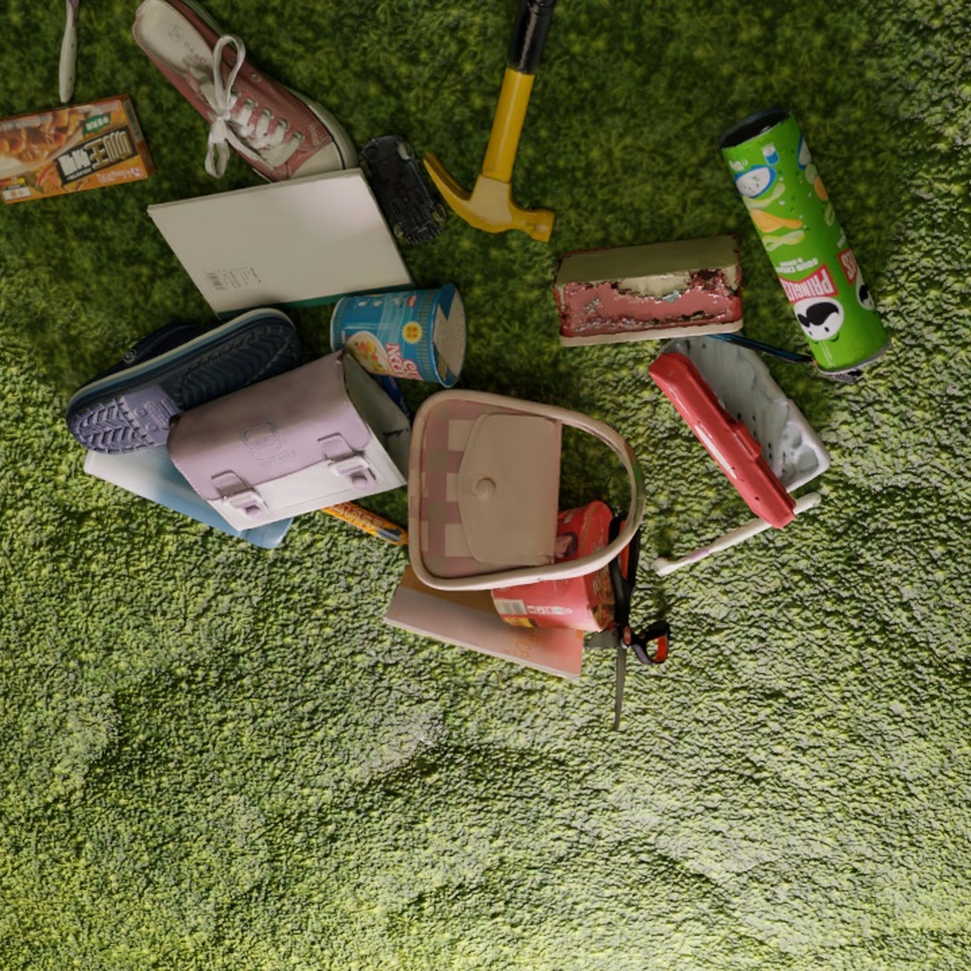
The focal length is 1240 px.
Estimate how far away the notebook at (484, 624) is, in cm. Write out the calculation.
Opposite edges: (392, 595), (582, 654)
Real span parallel to the image plane ~ 20.9 cm
Span in pixels = sqrt((582 - 392)**2 + (654 - 595)**2) = 199 px
Depth = focal length * real span / span in pixels = 1240 * 20.9 / 199 = 130.2 cm
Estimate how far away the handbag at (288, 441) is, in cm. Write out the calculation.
Opposite edges: (194, 489), (398, 407)
Real span parallel to the image plane ~ 21.3 cm
Span in pixels = sqrt((398 - 194)**2 + (489 - 407)**2) = 220 px
Depth = focal length * real span / span in pixels = 1240 * 21.3 / 220 = 120.1 cm
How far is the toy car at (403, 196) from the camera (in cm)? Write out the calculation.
Opposite edges: (375, 137), (430, 241)
Real span parallel to the image plane ~ 10.8 cm
Span in pixels = sqrt((430 - 375)**2 + (241 - 137)**2) = 118 px
Depth = focal length * real span / span in pixels = 1240 * 10.8 / 118 = 113.5 cm
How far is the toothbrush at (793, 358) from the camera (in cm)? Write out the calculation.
Opposite edges: (710, 334), (858, 380)
Real span parallel to the image plane ~ 14.5 cm
Span in pixels = sqrt((858 - 710)**2 + (380 - 334)**2) = 155 px
Depth = focal length * real span / span in pixels = 1240 * 14.5 / 155 = 116.0 cm
